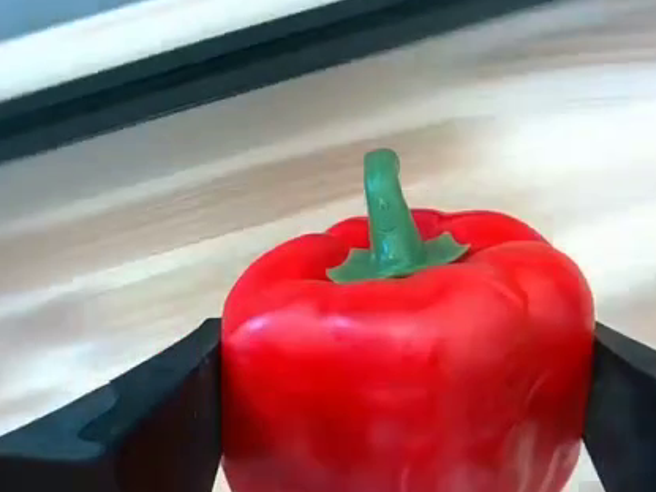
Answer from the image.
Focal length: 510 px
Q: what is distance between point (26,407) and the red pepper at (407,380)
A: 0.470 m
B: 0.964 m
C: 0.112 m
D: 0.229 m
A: D
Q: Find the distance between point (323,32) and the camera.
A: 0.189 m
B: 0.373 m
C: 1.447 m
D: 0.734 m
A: A
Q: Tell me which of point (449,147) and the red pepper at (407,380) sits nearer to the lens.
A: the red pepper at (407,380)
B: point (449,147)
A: A
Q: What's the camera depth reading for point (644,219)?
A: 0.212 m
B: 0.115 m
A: A
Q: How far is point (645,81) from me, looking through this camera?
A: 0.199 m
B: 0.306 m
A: A
